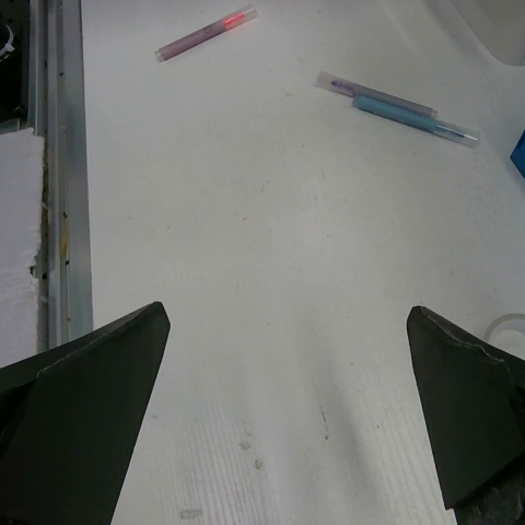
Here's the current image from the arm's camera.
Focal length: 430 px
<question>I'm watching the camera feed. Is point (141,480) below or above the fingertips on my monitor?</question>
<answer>Below</answer>
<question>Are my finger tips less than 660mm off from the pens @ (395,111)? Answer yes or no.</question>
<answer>Yes</answer>
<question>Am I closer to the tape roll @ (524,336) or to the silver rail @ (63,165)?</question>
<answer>tape roll</answer>
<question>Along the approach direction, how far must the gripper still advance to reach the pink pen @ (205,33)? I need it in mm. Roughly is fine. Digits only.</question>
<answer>403</answer>
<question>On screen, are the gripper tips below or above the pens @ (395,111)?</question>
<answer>Below</answer>
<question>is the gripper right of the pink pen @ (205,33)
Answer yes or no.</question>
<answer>Yes</answer>
